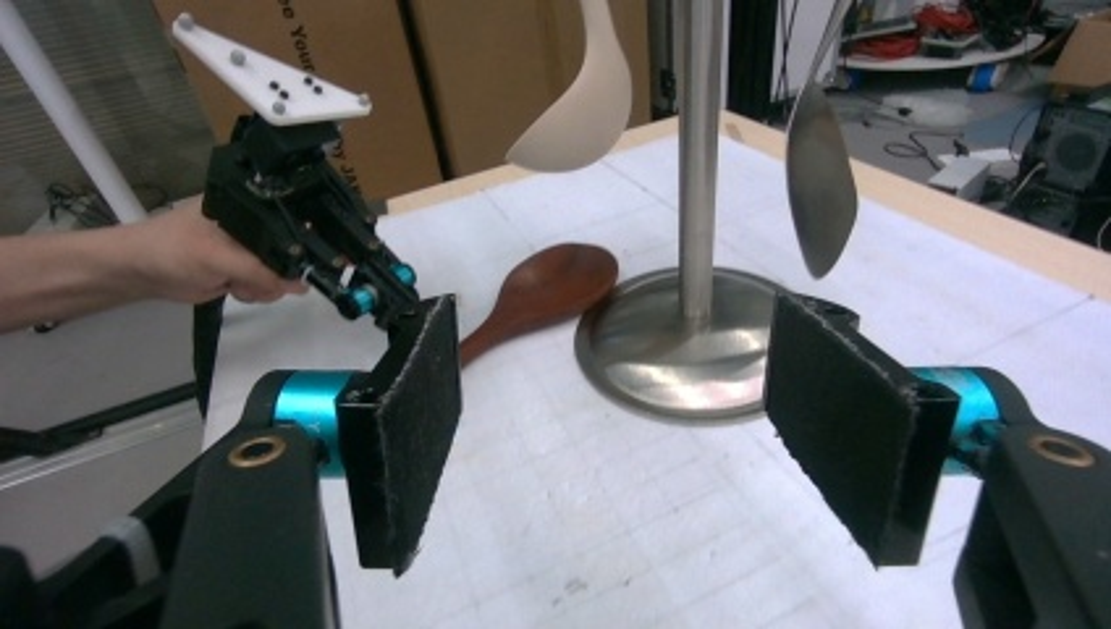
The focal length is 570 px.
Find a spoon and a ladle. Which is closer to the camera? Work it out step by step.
Spoon: at (564, 276), depth ≈ 40.4 cm
Ladle: at (569, 137), depth ≈ 29.2 cm
Comparison: 29.2 < 40.4
Closer: ladle
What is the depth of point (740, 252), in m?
0.42
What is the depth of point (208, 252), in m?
0.33
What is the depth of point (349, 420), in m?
0.07
